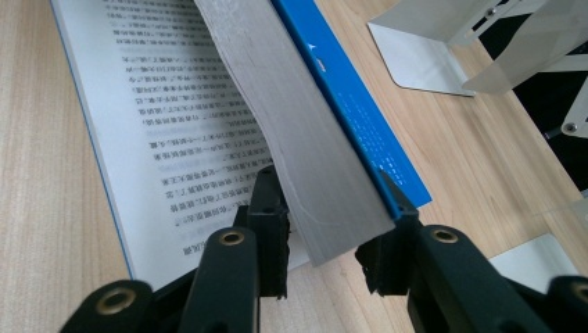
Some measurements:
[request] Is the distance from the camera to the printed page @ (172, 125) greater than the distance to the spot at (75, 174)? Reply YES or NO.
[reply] YES.
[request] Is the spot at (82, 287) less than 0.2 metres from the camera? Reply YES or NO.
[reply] YES.
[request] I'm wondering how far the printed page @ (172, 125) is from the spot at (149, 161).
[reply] 26 millimetres.
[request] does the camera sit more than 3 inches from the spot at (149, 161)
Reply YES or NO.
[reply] YES.
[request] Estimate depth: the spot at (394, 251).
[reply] 76 millimetres.
